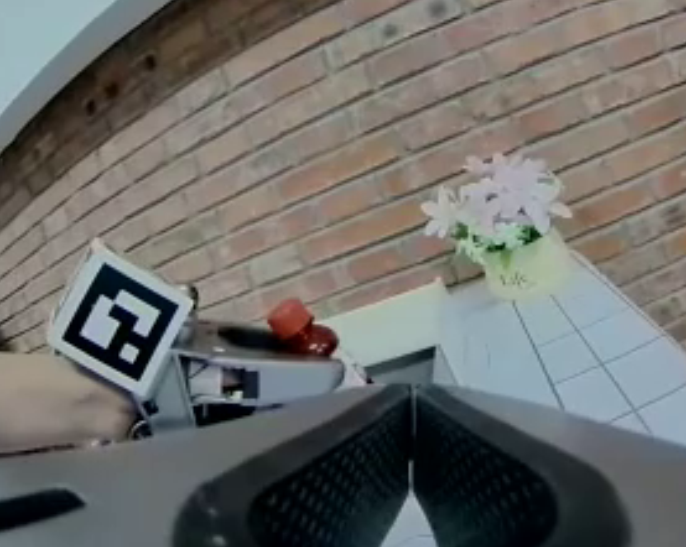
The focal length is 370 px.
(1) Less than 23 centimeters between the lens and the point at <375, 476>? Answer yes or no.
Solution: Yes.
